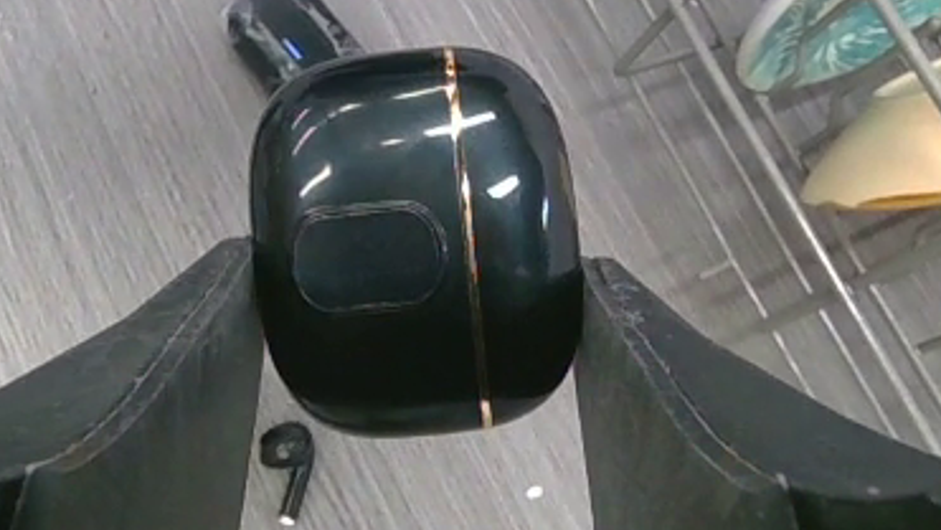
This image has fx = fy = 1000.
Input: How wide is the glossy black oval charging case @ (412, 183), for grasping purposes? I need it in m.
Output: ~0.043 metres
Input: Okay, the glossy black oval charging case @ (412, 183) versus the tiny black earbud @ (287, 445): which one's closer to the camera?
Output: The glossy black oval charging case
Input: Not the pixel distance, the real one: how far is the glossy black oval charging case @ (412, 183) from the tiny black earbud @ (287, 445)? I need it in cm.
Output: ~21.7 centimetres
